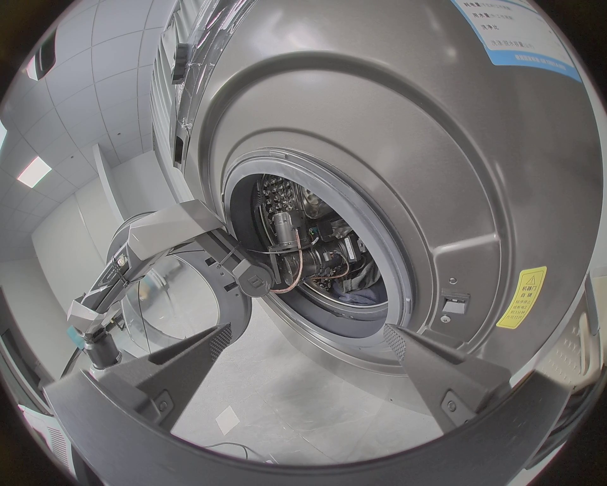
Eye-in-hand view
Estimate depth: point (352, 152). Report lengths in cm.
Looks like 8.9 centimeters.

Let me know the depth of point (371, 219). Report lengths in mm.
103 millimeters from the camera.

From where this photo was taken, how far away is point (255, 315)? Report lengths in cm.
Estimated at 88.7 centimeters.

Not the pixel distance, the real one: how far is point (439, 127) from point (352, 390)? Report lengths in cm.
About 61.4 centimeters, straight-line.

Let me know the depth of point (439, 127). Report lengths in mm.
It's about 50 millimeters away.

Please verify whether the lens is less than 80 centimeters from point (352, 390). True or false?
true

